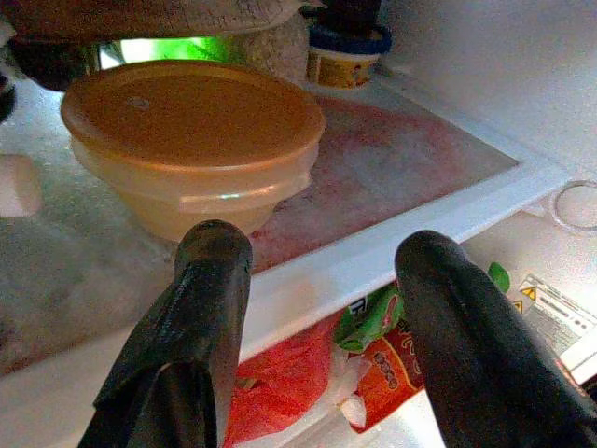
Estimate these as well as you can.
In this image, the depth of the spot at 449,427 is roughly 2.9 inches.
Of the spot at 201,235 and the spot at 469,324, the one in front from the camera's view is the spot at 469,324.
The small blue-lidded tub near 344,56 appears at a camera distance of 15.7 inches.
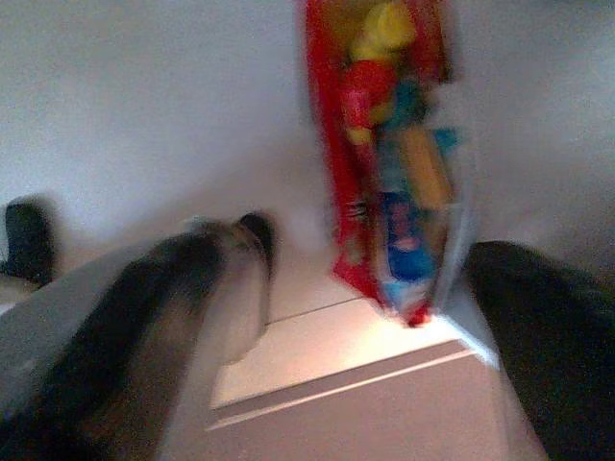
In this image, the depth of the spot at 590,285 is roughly 2.7 inches.
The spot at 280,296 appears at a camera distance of 25.4 inches.
